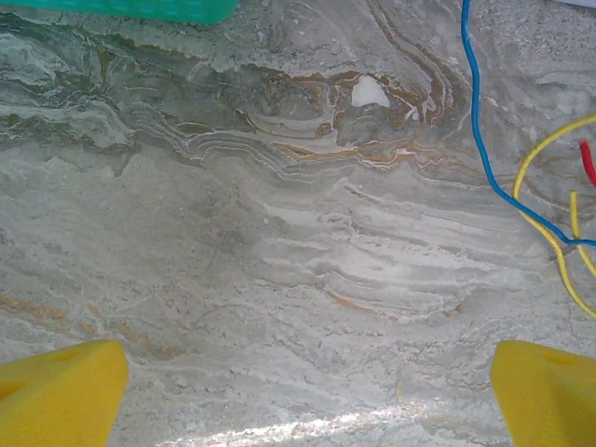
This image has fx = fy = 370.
Tell me whether point (535, 74) is closer to the camera than point (78, 372). (Y/N) -> N
how far away is point (385, 281) from the camera in this shot
Measure in cm. -> approx. 19.2 cm
How far away from the viewer does point (18, 106) sit (cm)? -> approx. 16.5 cm
what is distance of point (575, 221) to the camera
Measure in cm. -> approx. 21.8 cm
How far is point (569, 164) from where the picture was taken (cm)? -> approx. 22.0 cm
